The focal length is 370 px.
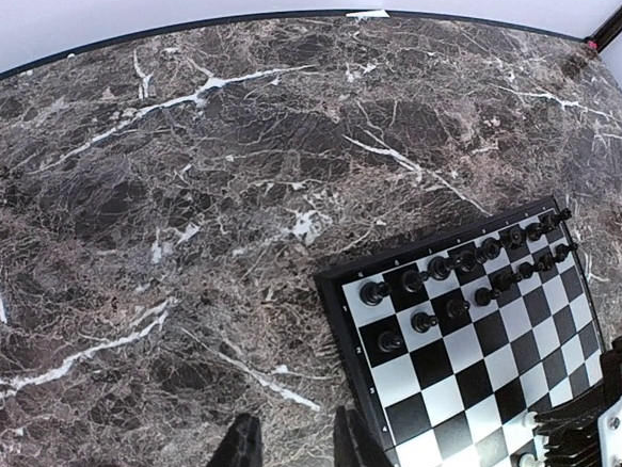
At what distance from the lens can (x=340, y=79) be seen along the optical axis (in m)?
0.345

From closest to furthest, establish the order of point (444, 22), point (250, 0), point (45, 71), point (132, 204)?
point (132, 204) → point (45, 71) → point (250, 0) → point (444, 22)

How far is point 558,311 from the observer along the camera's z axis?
29.5 cm

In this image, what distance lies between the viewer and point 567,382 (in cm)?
27.4

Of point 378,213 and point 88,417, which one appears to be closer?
point 88,417

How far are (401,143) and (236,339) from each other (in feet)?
0.749

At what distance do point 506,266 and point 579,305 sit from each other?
0.113 meters

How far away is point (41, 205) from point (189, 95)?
16.6 cm

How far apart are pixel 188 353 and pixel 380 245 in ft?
0.563

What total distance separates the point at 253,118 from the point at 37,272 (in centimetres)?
22.7

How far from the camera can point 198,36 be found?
1.090 ft

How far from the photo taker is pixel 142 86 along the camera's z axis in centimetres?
30.2

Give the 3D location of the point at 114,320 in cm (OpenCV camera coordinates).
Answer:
(-14.4, 6.5, 23.9)

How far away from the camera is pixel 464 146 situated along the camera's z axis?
34.9 centimetres

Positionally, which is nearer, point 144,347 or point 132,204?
point 144,347

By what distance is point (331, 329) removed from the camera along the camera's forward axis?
0.870ft

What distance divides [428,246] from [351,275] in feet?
0.233

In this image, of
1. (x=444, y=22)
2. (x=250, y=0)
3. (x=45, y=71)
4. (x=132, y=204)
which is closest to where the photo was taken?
(x=132, y=204)

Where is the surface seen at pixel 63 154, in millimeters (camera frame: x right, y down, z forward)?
(-218, -71, 267)

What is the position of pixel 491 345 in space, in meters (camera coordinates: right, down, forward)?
(0.151, 0.093, 0.270)

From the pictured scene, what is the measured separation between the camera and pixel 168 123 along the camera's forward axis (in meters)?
0.295

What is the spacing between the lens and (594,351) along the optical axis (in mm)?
292
